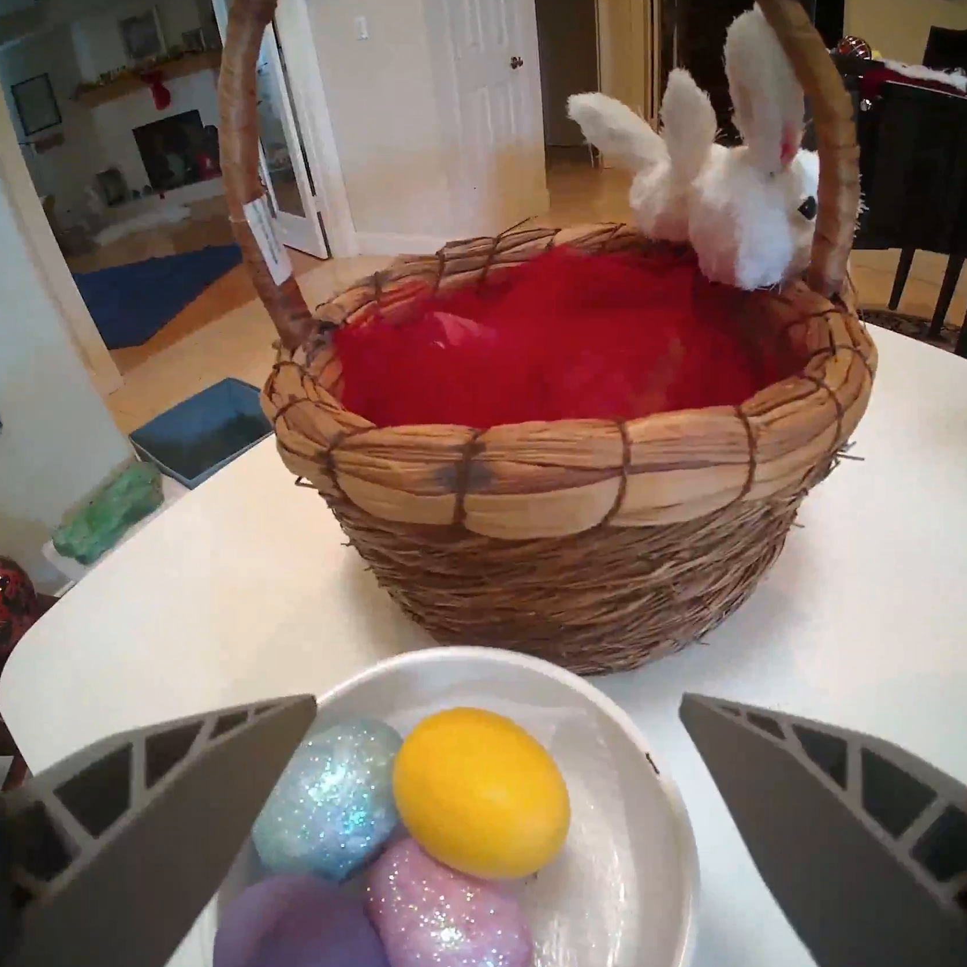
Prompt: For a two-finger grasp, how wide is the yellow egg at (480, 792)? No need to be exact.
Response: Roughly 5 cm

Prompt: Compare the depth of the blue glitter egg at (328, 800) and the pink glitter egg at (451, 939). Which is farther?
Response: The blue glitter egg

